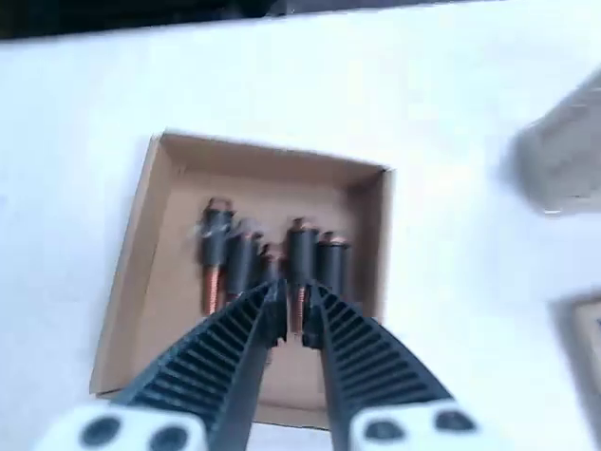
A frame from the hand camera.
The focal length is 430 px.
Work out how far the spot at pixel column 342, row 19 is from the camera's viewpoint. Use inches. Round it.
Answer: Around 12 inches.
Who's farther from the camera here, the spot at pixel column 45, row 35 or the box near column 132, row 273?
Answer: The spot at pixel column 45, row 35 is deeper.
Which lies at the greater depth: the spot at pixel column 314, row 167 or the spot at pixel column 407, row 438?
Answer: The more distant is the spot at pixel column 314, row 167.
